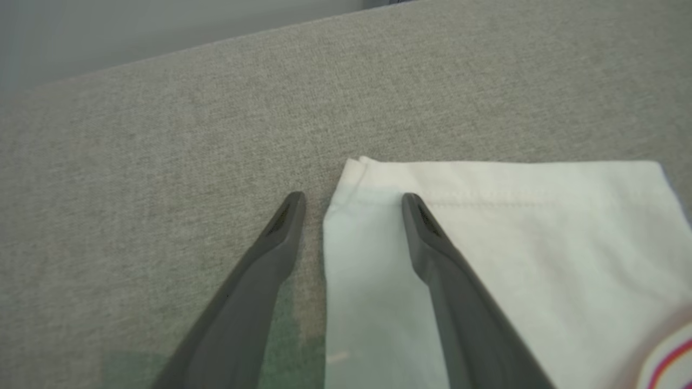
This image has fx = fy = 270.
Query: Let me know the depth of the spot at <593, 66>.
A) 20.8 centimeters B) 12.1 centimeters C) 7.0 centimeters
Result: B
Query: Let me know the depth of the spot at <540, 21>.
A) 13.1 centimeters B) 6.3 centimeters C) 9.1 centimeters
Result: A
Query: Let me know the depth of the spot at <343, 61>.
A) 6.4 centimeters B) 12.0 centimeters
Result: B
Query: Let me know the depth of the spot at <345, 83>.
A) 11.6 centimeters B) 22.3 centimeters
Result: A
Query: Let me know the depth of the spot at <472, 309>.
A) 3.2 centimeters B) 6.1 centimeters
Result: B
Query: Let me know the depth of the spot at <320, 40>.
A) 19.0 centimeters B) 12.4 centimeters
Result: B
